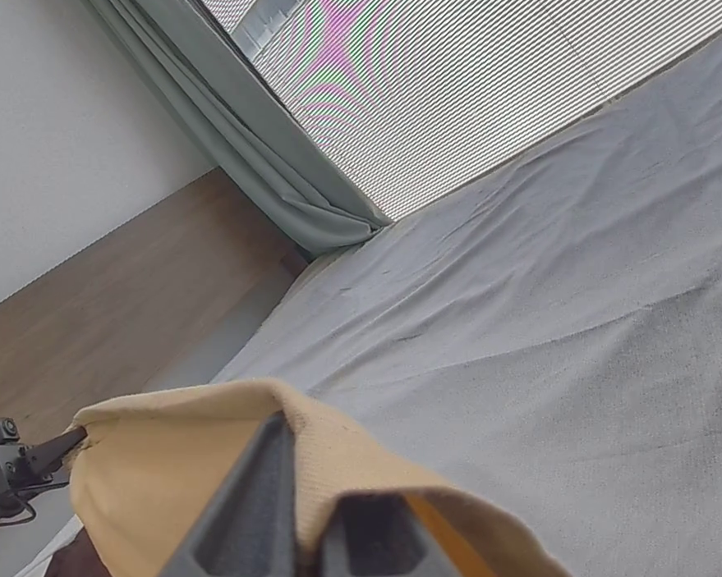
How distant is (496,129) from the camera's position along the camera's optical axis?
1.079 metres

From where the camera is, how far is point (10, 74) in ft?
2.975

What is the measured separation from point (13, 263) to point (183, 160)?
2.084ft

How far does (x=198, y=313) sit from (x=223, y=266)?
177mm

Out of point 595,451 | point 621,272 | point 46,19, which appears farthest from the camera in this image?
point 46,19

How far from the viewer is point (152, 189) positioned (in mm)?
1185

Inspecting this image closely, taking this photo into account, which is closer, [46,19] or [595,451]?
[595,451]

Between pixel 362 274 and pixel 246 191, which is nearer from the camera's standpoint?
pixel 362 274

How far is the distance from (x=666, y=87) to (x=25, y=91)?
1.643m

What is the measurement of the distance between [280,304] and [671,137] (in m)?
1.048

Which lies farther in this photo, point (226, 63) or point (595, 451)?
point (226, 63)

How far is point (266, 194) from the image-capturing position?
1.275 m

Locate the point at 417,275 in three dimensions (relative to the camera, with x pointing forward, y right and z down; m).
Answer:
(0.816, 0.108, -0.023)

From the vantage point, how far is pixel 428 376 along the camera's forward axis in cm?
53.5

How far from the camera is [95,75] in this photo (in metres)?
1.112

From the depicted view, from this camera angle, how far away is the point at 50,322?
88.1 centimetres

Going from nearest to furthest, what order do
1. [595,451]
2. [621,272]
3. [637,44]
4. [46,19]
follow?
[595,451] < [621,272] < [637,44] < [46,19]

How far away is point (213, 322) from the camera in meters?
1.187

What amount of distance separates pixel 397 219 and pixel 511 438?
41.22 inches

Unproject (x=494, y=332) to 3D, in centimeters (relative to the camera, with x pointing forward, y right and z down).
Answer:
(51.8, 16.0, 5.6)

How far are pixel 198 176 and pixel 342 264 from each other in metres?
0.569

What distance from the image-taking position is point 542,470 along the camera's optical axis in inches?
12.49

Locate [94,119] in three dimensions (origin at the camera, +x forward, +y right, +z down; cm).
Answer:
(109.0, -82.9, -50.0)
